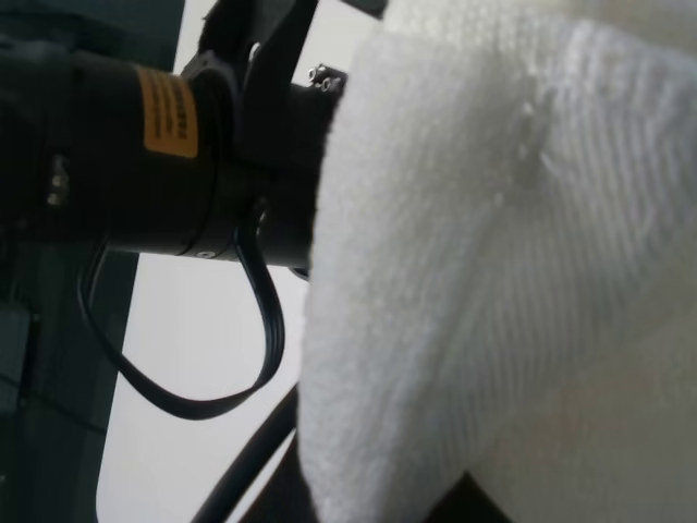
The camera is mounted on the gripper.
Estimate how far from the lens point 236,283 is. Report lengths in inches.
Approximately 20.2 inches.
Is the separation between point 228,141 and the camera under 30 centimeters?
Yes.
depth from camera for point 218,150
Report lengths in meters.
Approximately 0.207 meters.
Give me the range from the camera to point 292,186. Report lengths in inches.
Approximately 8.8 inches.
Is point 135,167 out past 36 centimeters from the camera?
No.
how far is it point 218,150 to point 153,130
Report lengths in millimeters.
Approximately 21 millimeters.
